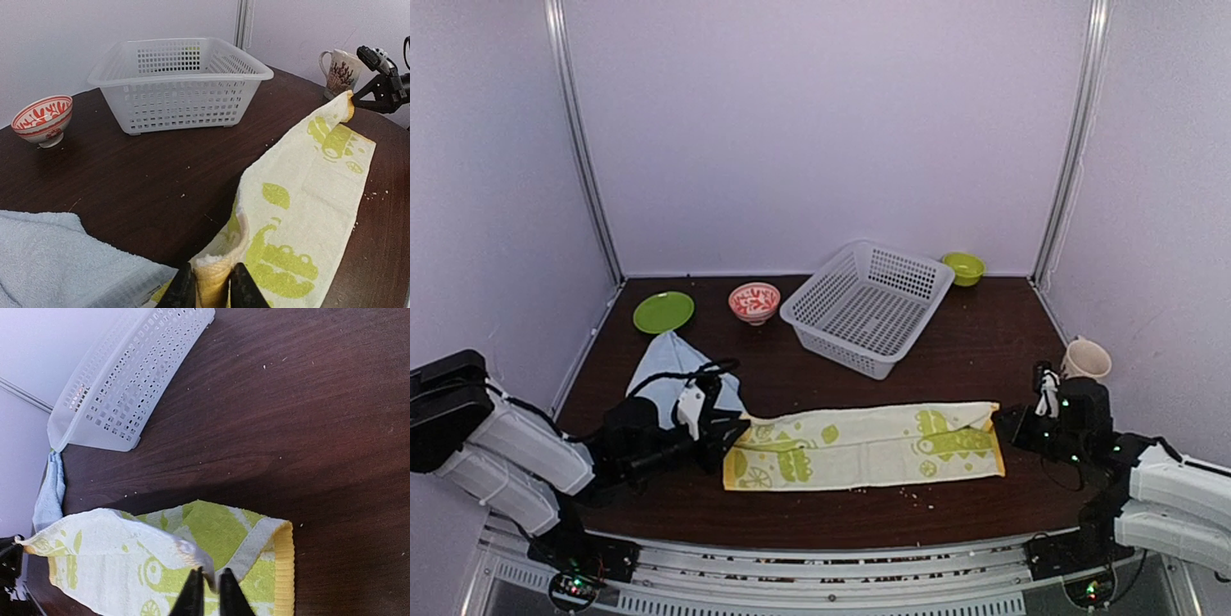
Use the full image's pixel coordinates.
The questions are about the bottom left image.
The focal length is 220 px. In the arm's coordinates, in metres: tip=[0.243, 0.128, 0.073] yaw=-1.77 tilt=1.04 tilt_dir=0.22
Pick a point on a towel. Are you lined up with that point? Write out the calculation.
Towel: at (128, 555)
Going straight down, the gripper lands at: (261, 571)
Error right in the image ≈ -0.156 m
Error up in the image ≈ 0.016 m
Image right, in the arm's axes = (cos(yaw), sin(yaw)) = (cos(-1.77), sin(-1.77)) = (-0.198, -0.980)
Image up, in the arm's axes = (-sin(yaw), cos(yaw)) = (0.980, -0.198)
Move = error right * image right + error up * image up = -0.156 * (-0.198, -0.980) + 0.016 * (0.980, -0.198) = (0.047, 0.150) m
New position = tip + move = (0.243, 0.128) + (0.047, 0.150) = (0.290, 0.278) m
Distance to move = sqrt(0.047^2 + 0.150^2) = 0.157 m
Lined up (within 0.02 m)? 0.157 >= 0.02, so no
